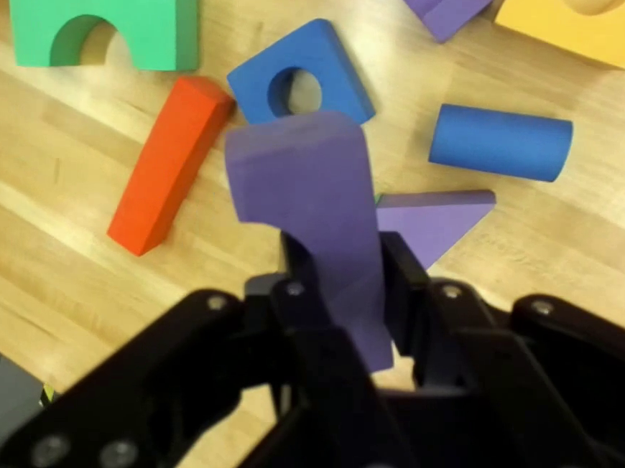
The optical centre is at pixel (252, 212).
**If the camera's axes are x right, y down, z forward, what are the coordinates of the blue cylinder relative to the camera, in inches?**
(5.9, -1.6, 12.5)

